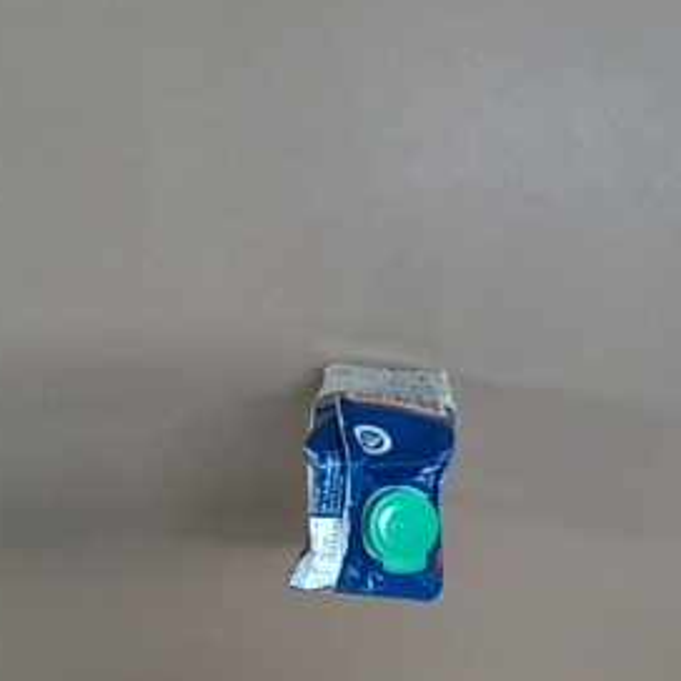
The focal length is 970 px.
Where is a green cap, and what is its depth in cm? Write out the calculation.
Position in the image: (399, 514)
Edge pixels: (401, 486), (401, 572)
Span in the image = 572 - 486 = 86 px
Physical span ≈ 3.7 cm
Depth = focal length · physical span / span in the image = 970 · 3.7 / 86 = 41.7 cm
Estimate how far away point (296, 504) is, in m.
0.614
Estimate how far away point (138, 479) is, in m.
0.610
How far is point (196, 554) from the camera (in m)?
0.618
